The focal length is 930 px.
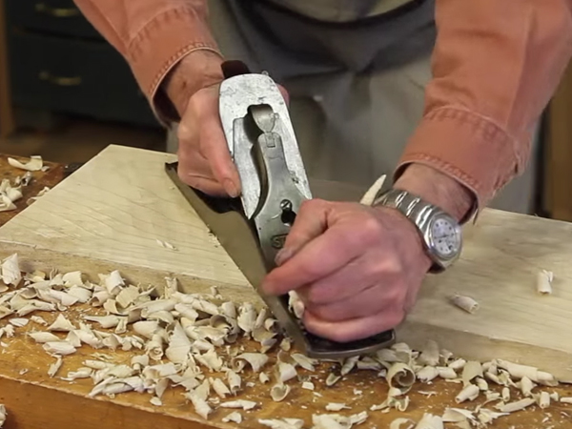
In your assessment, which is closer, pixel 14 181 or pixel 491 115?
pixel 491 115

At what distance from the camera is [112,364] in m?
0.83

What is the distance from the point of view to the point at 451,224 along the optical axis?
83cm

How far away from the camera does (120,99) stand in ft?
9.04

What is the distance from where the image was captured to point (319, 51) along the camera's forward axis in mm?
1327

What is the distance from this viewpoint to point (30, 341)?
2.84ft

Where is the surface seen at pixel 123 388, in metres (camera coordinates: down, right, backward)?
(0.15, -0.14, -0.79)

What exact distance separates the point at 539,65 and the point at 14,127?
7.68 ft

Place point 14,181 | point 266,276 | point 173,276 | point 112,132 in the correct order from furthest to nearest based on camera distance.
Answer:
point 112,132 → point 14,181 → point 173,276 → point 266,276

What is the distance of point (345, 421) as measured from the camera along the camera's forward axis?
76 cm

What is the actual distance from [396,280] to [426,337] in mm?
109

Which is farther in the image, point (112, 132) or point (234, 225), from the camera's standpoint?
point (112, 132)

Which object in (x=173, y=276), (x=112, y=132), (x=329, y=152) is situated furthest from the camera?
(x=112, y=132)

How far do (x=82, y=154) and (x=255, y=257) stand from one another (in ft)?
6.50

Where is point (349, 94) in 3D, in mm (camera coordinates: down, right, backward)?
(-177, 94, -1372)

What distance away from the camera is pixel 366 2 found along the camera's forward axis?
1231 mm

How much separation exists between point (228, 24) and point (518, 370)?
714 millimetres

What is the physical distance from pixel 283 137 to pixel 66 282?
273 millimetres

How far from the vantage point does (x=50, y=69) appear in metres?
2.81

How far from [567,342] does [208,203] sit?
41 centimetres

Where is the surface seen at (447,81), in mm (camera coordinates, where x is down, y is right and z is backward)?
(-128, 155, -890)

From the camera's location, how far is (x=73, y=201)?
3.53ft

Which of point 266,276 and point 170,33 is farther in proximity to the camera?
point 170,33
